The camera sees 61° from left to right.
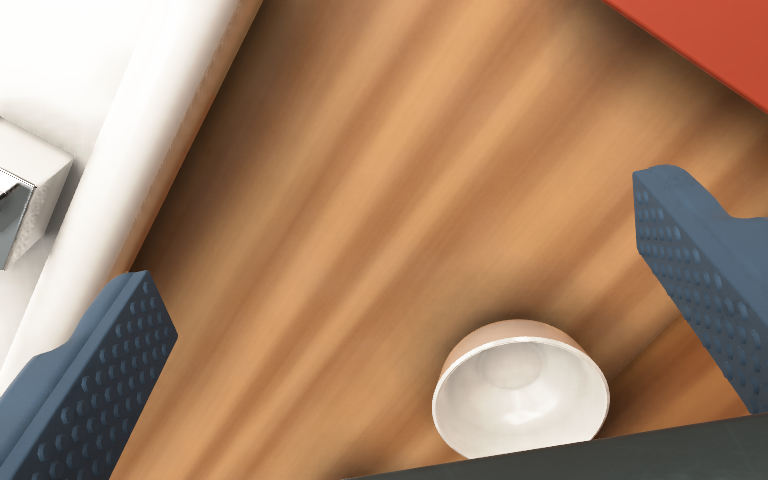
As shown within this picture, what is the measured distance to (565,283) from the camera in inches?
16.67

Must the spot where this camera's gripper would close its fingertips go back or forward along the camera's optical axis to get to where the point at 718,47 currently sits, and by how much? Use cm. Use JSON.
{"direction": "forward", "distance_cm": 13.3}

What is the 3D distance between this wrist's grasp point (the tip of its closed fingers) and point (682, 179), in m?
0.064

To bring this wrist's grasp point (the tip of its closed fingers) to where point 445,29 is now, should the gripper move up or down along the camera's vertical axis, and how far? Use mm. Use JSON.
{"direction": "up", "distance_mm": 116}

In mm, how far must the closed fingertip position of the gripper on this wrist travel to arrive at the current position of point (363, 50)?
231

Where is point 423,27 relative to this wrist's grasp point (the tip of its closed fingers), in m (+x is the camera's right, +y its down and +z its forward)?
(0.020, -0.117, 0.197)

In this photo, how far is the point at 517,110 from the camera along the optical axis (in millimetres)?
370

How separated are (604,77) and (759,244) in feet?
0.903

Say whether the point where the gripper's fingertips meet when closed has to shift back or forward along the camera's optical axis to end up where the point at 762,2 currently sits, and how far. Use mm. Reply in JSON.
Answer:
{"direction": "forward", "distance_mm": 124}

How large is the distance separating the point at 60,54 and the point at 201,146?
0.285ft

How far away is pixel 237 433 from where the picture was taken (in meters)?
0.498

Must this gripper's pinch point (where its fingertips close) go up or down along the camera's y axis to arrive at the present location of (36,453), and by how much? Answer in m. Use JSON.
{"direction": "down", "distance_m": 0.030}

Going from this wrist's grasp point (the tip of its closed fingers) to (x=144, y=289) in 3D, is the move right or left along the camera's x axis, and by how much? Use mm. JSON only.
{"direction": "left", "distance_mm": 56}

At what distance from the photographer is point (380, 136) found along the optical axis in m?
0.380

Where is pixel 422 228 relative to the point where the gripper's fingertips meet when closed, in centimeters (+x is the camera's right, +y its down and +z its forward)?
(2.3, -1.2, 25.5)

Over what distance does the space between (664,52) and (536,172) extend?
9.2cm

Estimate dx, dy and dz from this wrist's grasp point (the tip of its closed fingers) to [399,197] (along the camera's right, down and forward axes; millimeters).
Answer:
(8, -30, 246)

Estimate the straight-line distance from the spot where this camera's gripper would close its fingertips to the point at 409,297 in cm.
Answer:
28.3

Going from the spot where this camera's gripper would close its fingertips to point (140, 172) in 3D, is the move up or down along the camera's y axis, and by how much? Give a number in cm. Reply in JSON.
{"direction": "up", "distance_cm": 3.4}

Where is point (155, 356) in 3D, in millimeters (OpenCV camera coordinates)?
(-52, 26, 148)
